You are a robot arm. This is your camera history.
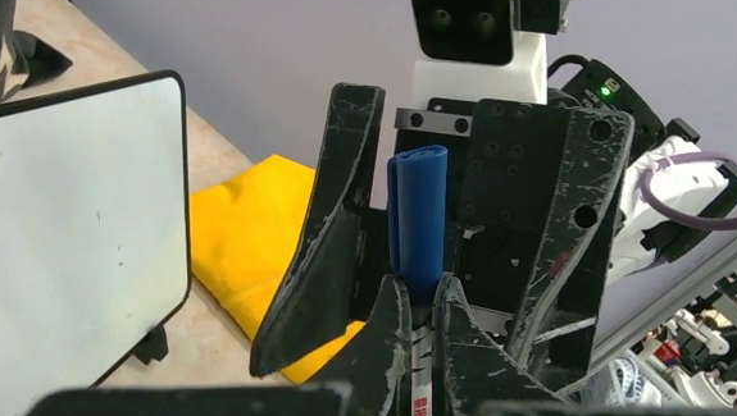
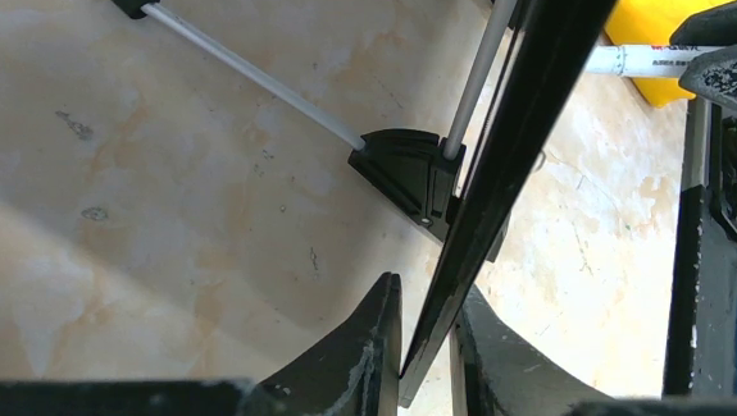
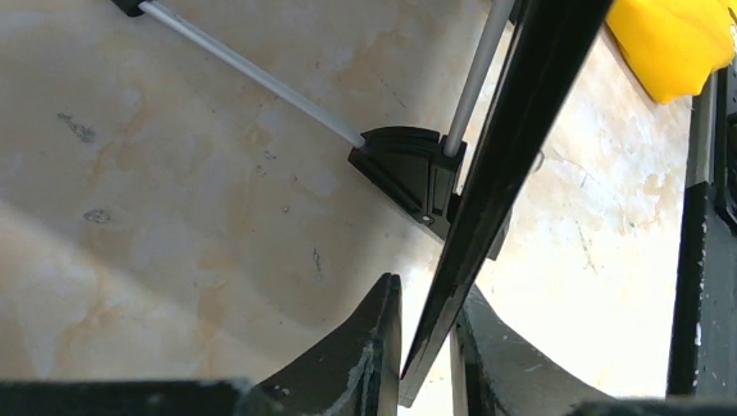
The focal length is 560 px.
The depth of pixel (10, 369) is fourteen centimetres.
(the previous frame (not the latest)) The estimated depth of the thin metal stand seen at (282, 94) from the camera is twenty centimetres.
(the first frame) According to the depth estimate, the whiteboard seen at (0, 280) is thirty-two centimetres from the camera.
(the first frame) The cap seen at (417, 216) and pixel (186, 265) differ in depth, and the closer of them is the cap seen at (417, 216).
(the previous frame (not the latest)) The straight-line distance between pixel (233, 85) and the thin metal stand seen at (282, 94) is two centimetres.
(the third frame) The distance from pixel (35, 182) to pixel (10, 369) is five centimetres.
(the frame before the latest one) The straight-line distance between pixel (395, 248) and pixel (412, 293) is two centimetres.
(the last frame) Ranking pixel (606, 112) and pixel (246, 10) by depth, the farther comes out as pixel (606, 112).
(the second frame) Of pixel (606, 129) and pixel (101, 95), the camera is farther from pixel (606, 129).
